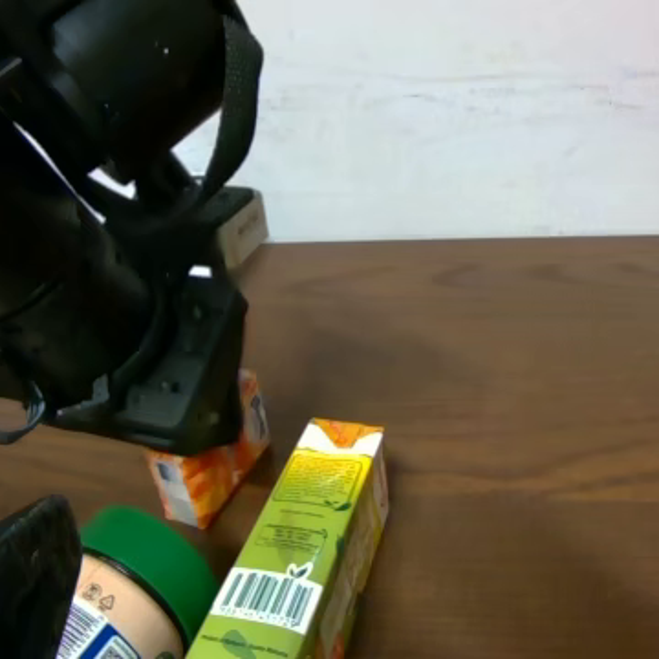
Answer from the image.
The sideways correction needed to align the end effector with the green packet @ (286, 601) is 3 centimeters to the left.
Ignoring sideways offset, the green packet @ (286, 601) is ahead of the fingertips along the approach axis by 7 centimeters.
